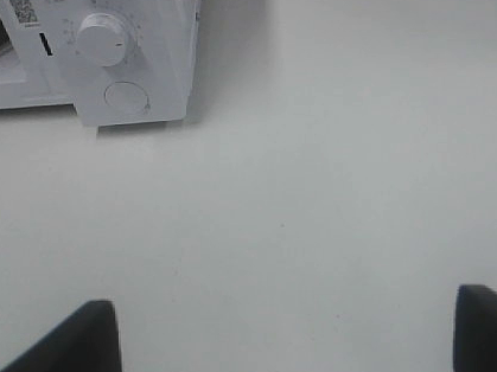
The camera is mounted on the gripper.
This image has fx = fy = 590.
Scanning the photo bottom row first and moving up, which gets encountered later, the dial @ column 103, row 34 or the round button @ column 125, row 96?
A) the round button B) the dial
B
Suppose a haze effect is added that grows stronger toward the bottom of the picture; which of the round button @ column 125, row 96 or the dial looks hazier?
A) the dial B) the round button
B
